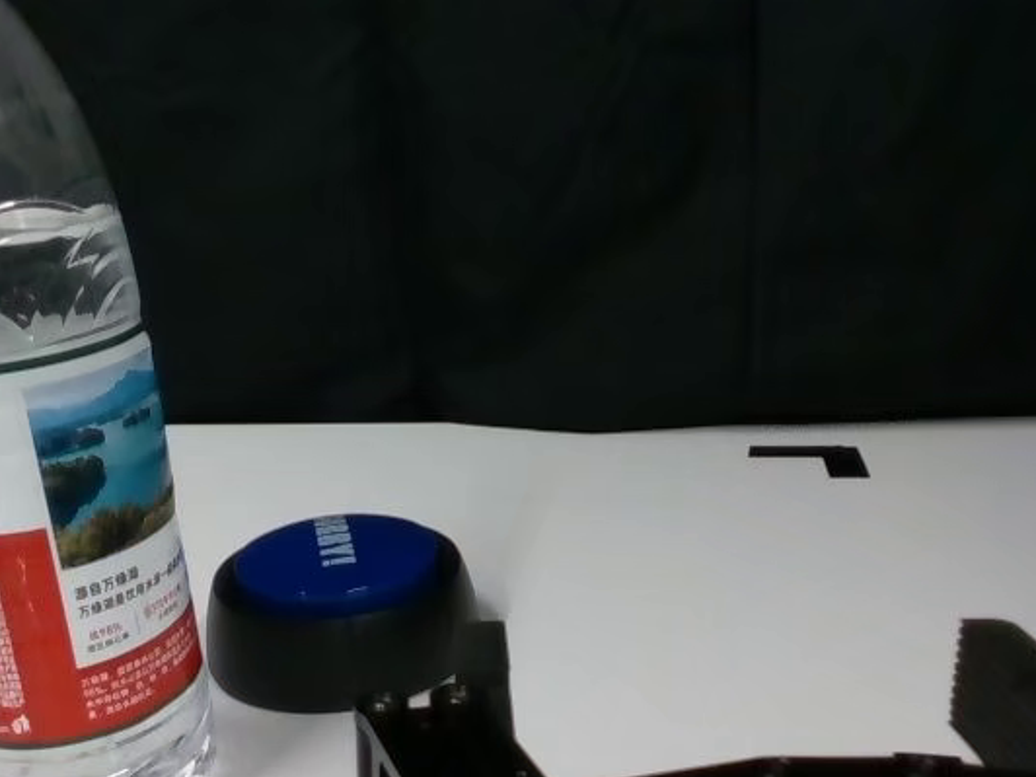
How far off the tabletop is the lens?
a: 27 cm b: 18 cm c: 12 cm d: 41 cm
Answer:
b
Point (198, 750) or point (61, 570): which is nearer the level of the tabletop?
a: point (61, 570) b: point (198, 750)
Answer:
b
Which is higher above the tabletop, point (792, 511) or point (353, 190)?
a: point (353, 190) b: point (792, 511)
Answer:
a
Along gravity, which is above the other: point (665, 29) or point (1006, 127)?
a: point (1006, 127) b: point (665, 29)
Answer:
b
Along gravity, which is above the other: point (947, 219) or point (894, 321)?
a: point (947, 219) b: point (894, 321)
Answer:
a
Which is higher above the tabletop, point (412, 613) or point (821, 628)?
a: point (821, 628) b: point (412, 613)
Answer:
b
